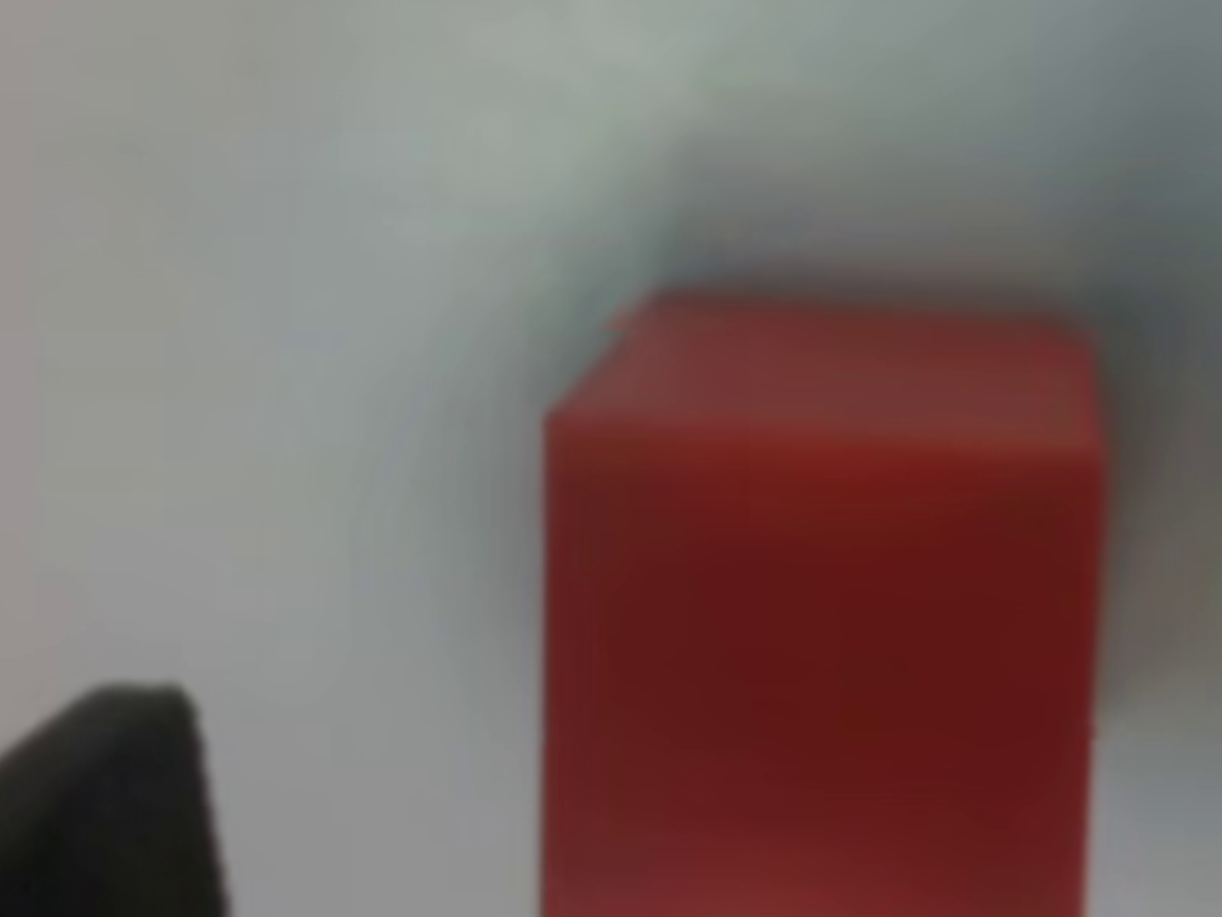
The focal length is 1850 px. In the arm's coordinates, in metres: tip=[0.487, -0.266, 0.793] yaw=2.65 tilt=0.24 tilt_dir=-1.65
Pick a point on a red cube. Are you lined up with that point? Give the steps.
Red cube: pixel (828, 622)
Spot straight below the gripper: (901, 686)
Gap right in the picture ≈ -0.005 m
Gap up in the picture ≈ 0.004 m
Picture right, in the arm's axes = (cos(yaw), sin(yaw)) = (cos(2.65), sin(2.65)) = (-0.882, 0.472)
Picture up, in the arm's axes = (-sin(yaw), cos(yaw)) = (-0.472, -0.882)
Move = gap right × picture right + gap up × picture up = -0.005 × (-0.882, 0.472) + 0.004 × (-0.472, -0.882) = (0.003, -0.006) m
New position = tip + move = (0.487, -0.266) + (0.003, -0.006) = (0.490, -0.272) m
Distance to move = √(0.003² + (-0.006)²) = 0.007 m
Lined up (within 0.02 m)? 0.007 < 0.02, so yes
